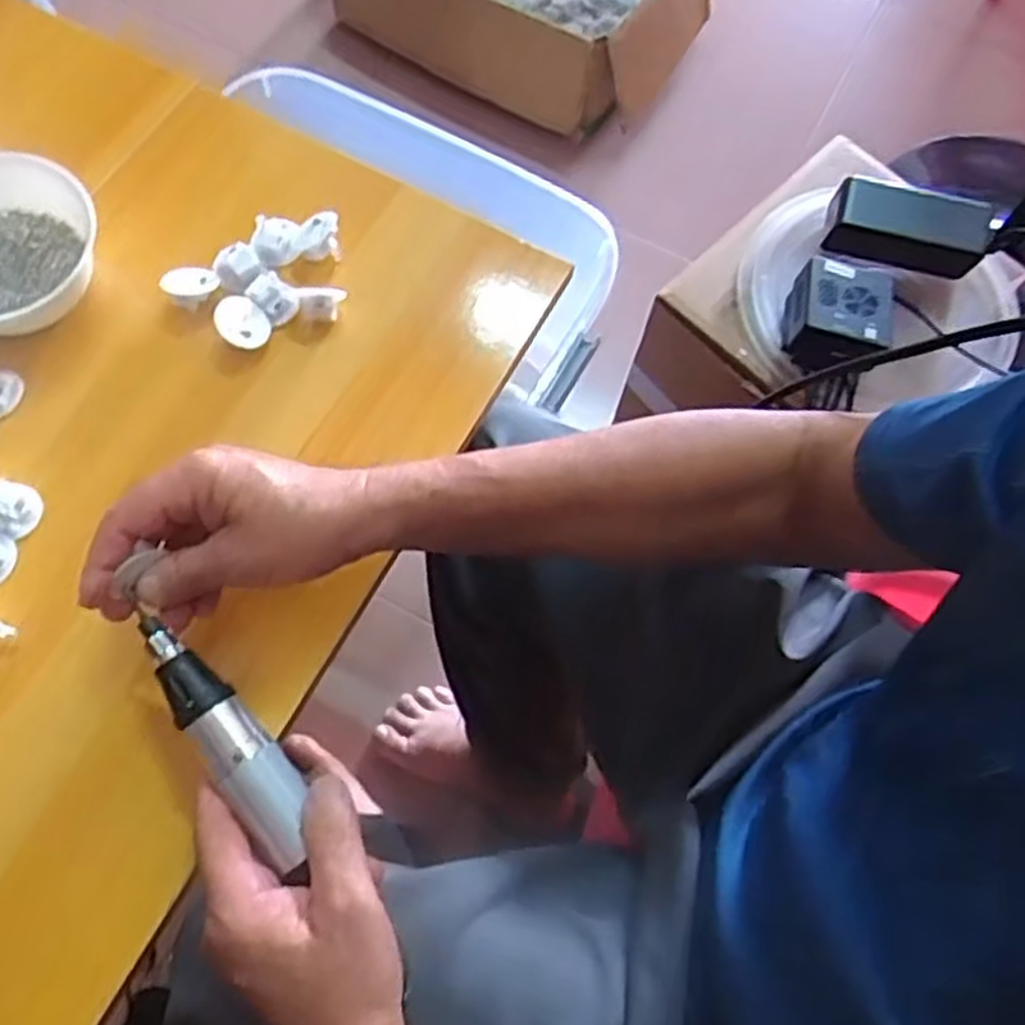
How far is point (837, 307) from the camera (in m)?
0.708
